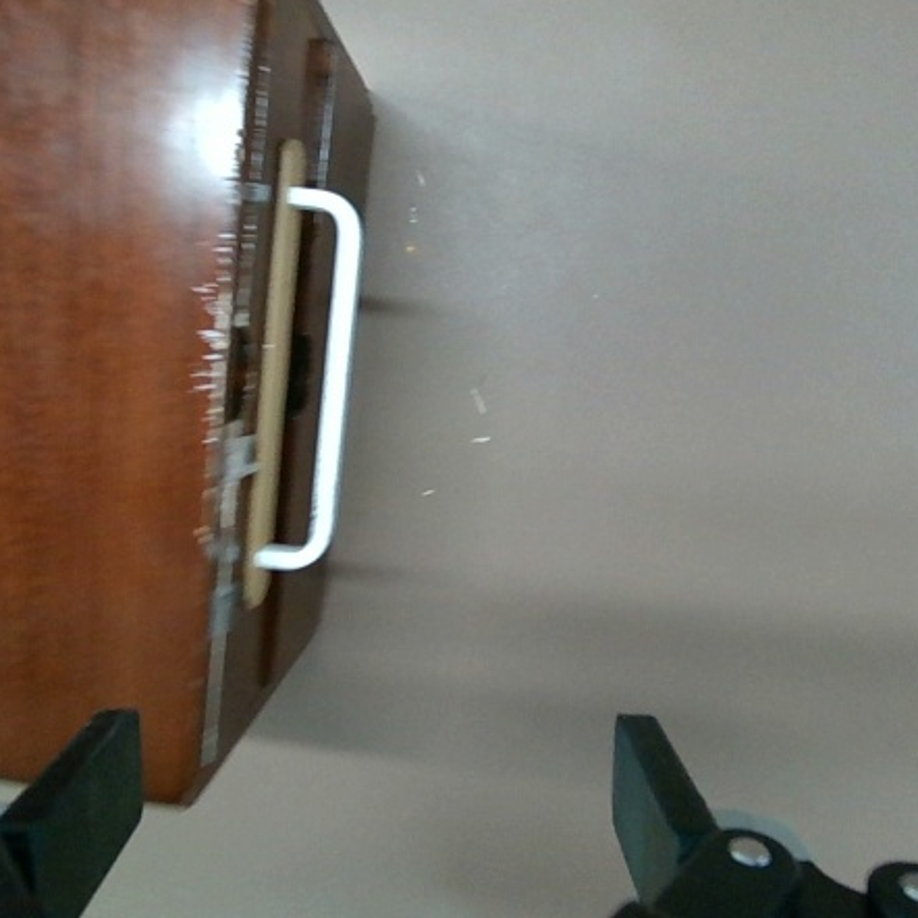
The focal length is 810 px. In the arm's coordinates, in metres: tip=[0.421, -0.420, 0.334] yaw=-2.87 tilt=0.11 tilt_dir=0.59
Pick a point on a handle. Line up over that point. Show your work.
Handle: at (331, 379)
Spot straight below the gripper: (469, 461)
Offset right in the image ≈ -0.050 m
Offset up in the image ≈ 0.062 m
Image right, in the arm's axes = (cos(yaw), sin(yaw)) = (cos(-2.87), sin(-2.87)) = (-0.963, -0.268)
Image up, in the arm's axes = (-sin(yaw), cos(yaw)) = (0.268, -0.963)
Move = offset right × image right + offset up × image up = -0.050 × (-0.963, -0.268) + 0.062 × (0.268, -0.963) = (0.065, -0.046) m
Goal = tip + move = (0.421, -0.420) + (0.065, -0.046) = (0.486, -0.466) m
Distance to move = √(0.065² + (-0.046)²) = 0.080 m
Lined up to begin with (within 0.02 m)? 0.080 ≥ 0.02, so no
